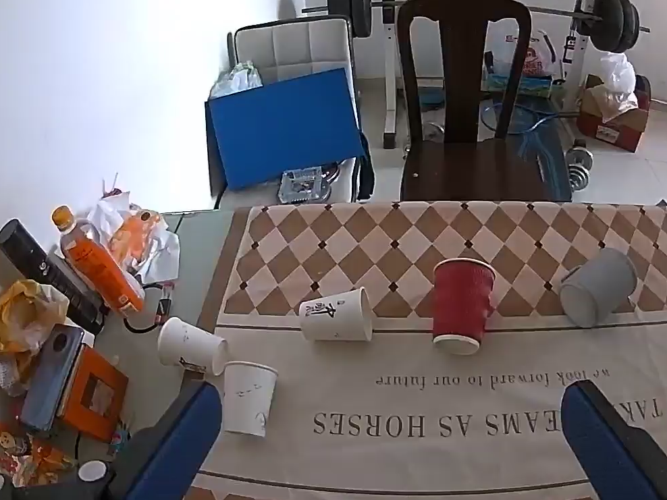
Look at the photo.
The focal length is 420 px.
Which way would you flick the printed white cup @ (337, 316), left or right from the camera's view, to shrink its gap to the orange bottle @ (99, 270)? left
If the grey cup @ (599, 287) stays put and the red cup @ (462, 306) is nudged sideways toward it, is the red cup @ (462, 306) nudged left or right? right
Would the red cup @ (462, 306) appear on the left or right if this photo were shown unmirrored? right
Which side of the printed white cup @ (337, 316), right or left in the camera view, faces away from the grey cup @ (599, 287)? left
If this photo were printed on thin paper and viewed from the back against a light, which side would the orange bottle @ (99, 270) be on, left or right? right
